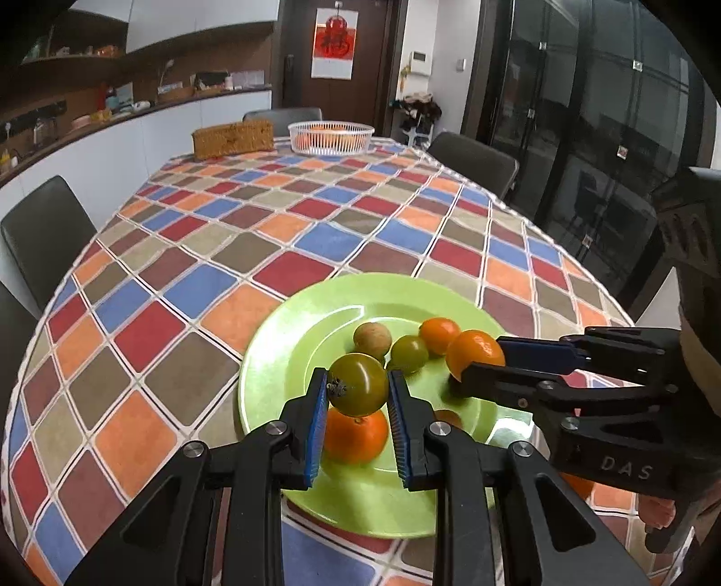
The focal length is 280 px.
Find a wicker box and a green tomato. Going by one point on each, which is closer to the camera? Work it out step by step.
Wicker box: pixel (253, 135), depth ≈ 68.0 cm
Green tomato: pixel (409, 353), depth ≈ 19.7 cm
Compare the depths: 19.7 < 68.0
Answer: green tomato
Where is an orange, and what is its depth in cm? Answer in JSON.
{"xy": [472, 345], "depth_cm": 14.3}
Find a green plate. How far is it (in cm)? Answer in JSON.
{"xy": [311, 330], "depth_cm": 21.9}
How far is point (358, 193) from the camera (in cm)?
47.8
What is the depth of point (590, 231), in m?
0.963
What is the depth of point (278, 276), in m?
0.285
